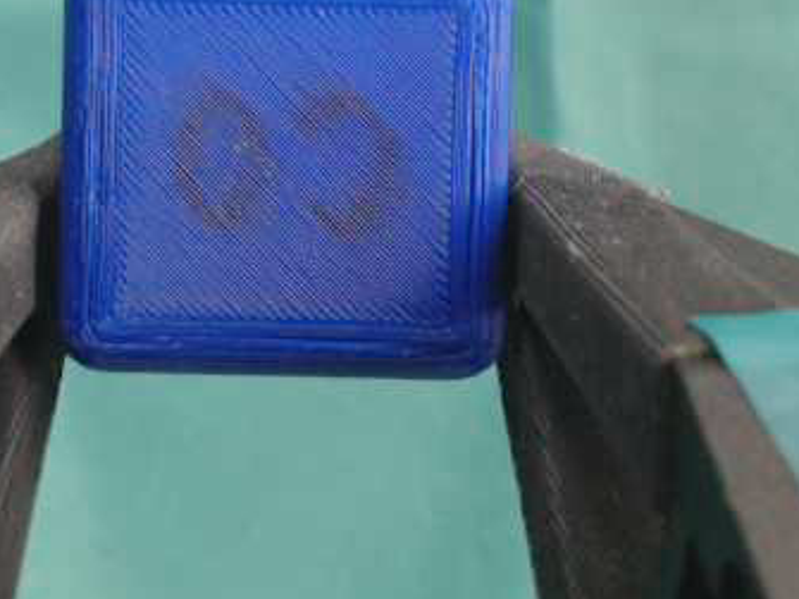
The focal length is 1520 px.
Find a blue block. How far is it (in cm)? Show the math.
Location: (287, 118)
Opposite edges: (65, 153), (506, 166)
Apparent size = sqrt((506 - 65)**2 + (166 - 153)**2) = 441 px
Real size ~ 4.2 cm
Depth = focal length * real size / apparent size = 1520 * 4.2 / 441 = 14.5 cm
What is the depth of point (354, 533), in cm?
38.1
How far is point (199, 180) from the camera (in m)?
0.143
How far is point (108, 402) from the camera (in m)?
0.387
